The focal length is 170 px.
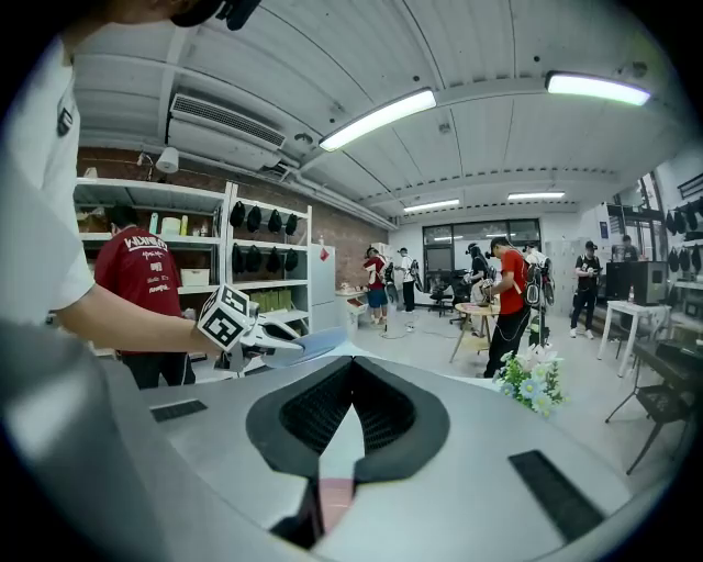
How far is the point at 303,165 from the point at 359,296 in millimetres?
2551

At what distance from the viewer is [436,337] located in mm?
2614

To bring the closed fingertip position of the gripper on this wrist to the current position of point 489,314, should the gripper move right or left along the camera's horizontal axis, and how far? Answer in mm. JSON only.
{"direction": "right", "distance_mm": 1365}

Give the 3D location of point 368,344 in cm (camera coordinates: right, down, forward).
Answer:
(26.2, 110.7, 254.7)

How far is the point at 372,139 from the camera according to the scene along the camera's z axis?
1919mm

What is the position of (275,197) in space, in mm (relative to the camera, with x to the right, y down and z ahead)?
(-1238, -1255, 2420)

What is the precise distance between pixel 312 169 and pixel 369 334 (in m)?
3.157

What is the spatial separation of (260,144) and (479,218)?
5508mm

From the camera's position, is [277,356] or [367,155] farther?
[367,155]

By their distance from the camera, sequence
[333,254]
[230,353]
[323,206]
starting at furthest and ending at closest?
1. [323,206]
2. [333,254]
3. [230,353]

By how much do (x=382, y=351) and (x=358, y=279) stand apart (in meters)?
2.244

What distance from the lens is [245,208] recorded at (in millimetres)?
1552

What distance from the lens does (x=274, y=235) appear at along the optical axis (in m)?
2.409

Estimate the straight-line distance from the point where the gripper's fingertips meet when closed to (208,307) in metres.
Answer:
0.243

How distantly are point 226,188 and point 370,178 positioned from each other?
2.562 m

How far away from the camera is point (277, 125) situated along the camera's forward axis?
152.4 centimetres

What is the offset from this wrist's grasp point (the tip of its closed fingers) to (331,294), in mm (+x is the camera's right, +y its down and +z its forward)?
(-315, 254, 2442)

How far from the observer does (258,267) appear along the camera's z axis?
157.8 cm

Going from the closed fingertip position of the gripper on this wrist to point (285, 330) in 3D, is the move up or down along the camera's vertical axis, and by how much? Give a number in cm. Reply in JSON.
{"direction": "down", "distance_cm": 6.5}

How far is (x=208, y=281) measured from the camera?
4.106 feet

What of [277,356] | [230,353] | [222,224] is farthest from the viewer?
[222,224]

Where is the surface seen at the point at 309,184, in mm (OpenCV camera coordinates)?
(-683, -1434, 2440)

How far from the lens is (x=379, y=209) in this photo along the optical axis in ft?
15.409

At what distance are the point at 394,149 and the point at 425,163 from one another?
641 mm

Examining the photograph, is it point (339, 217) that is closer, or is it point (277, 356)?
point (277, 356)

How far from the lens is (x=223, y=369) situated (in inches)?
9.57

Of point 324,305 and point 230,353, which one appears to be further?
point 324,305
